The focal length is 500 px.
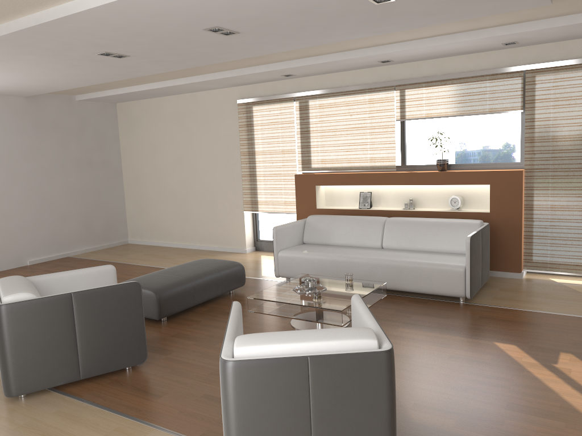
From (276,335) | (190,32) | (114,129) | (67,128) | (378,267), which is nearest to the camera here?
(276,335)

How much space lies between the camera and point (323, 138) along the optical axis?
6770mm

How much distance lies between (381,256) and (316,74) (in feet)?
8.96

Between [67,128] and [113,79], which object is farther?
[67,128]

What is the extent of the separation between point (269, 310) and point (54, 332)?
164 centimetres

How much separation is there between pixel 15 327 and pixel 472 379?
2.92 metres

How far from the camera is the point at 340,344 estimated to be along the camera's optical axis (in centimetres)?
217

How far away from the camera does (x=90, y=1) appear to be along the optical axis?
331cm

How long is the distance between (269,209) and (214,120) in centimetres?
167

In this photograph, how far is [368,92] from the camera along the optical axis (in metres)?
6.34

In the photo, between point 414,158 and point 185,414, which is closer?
point 185,414

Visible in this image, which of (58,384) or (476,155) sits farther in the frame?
(476,155)

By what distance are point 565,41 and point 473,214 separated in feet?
6.60

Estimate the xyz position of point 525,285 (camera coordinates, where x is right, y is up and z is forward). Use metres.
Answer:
(2.47, -0.72, 5.31)

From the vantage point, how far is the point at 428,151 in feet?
20.7

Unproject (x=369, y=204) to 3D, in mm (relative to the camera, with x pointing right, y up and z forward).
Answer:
(1018, 174, 6564)

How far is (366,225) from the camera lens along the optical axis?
589 centimetres

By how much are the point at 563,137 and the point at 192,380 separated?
14.5 ft

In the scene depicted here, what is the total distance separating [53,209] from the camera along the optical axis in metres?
7.95

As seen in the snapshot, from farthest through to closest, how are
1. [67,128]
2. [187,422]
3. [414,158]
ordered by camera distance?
[67,128] → [414,158] → [187,422]

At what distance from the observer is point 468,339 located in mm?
3920

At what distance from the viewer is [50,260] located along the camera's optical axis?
7919mm

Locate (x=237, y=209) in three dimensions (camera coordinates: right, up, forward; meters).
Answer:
(-0.82, 0.13, 7.75)
